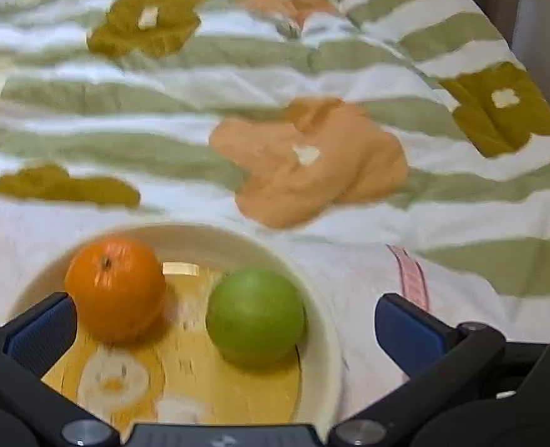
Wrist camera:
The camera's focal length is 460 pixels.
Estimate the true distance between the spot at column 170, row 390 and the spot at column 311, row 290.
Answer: 9.9 cm.
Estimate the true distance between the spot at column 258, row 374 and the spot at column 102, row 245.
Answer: 11.7 cm.
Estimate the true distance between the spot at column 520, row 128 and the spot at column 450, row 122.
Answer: 11.8 cm.
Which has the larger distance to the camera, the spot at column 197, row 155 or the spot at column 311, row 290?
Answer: The spot at column 197, row 155.
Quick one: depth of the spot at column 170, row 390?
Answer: 25.0 cm.
